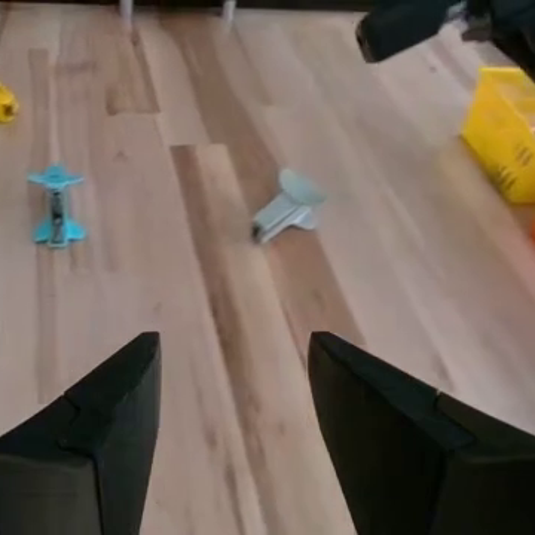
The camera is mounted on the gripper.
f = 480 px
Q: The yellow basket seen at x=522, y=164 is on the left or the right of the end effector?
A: Right
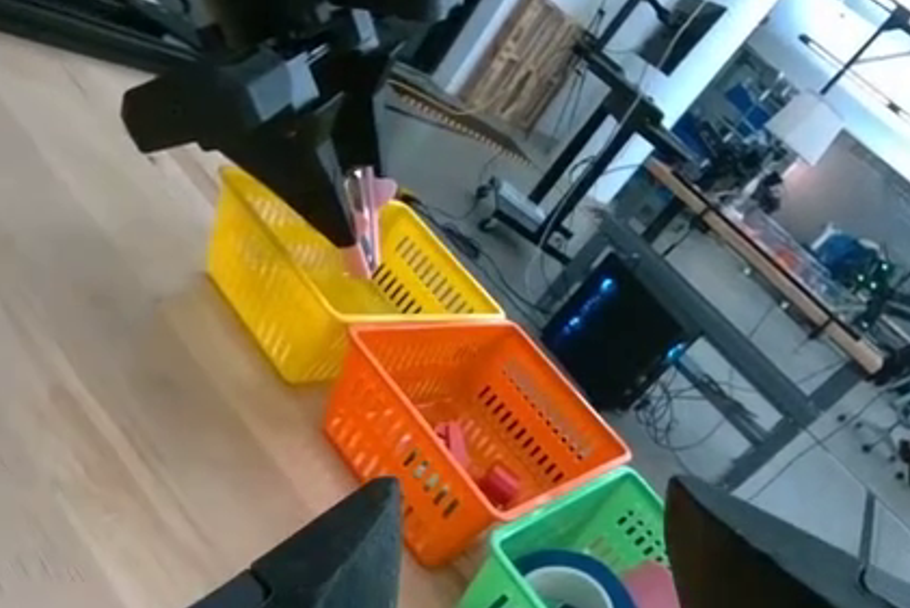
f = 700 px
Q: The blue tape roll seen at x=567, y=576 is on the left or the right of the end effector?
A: Right
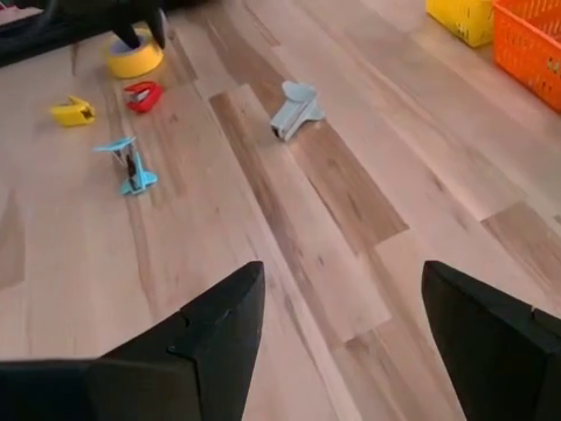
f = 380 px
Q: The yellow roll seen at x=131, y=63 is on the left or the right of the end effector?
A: Left
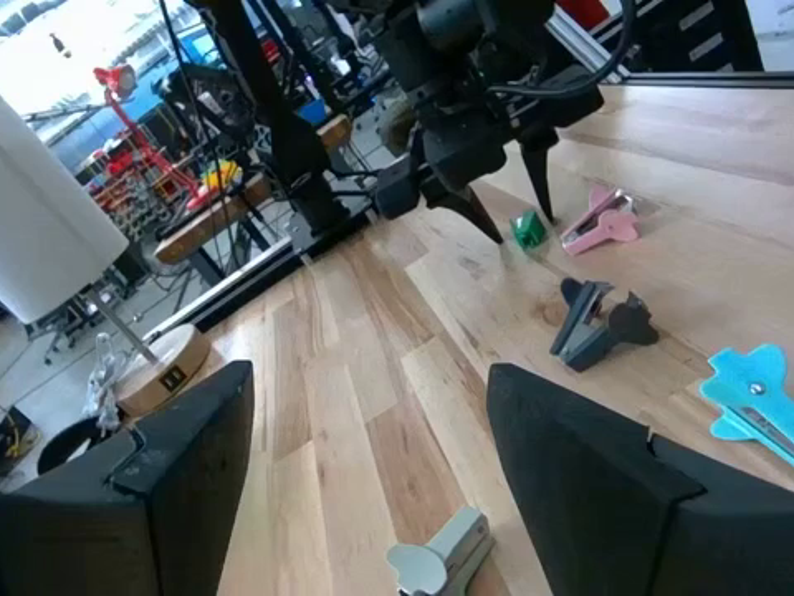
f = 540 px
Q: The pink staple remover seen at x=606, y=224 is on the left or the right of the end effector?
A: Right
